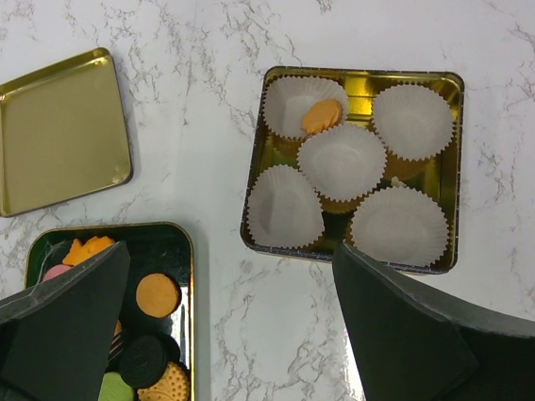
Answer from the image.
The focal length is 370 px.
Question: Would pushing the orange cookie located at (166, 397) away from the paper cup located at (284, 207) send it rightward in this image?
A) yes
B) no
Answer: B)

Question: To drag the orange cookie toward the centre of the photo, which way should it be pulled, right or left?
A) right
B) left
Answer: A)

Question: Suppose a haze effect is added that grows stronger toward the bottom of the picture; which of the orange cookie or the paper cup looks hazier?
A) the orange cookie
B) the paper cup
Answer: A)

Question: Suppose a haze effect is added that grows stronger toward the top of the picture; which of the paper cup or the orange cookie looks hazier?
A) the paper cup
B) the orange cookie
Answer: A)

